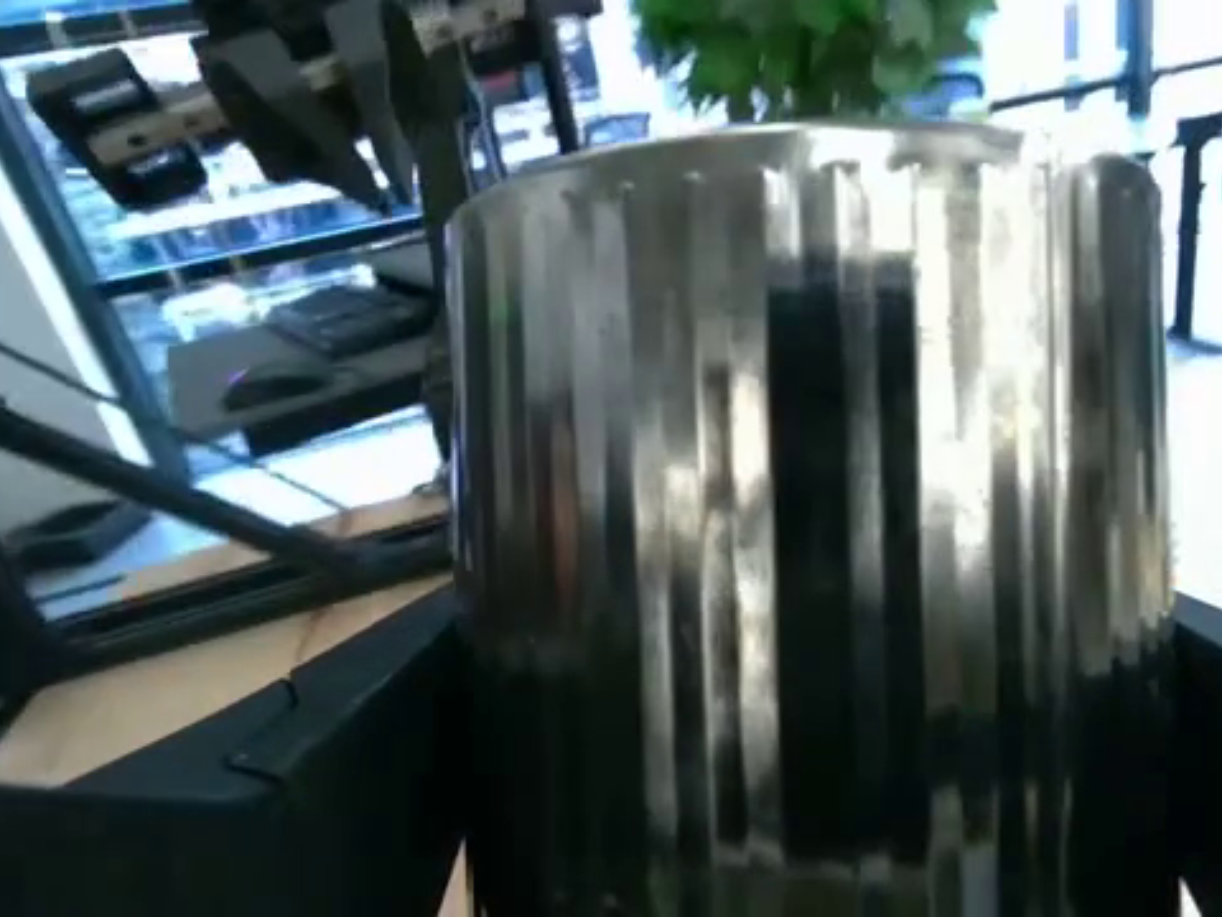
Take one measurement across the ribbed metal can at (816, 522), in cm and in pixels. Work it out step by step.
Real size ≈ 6.7 cm
Endpoints: (453, 529), (1166, 516)
Size in pixels = sqrt((1166 - 453)^2 + (529 - 516)^2) = 713 px
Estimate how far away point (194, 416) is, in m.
0.930
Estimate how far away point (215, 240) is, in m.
3.108
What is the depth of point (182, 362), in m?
1.189
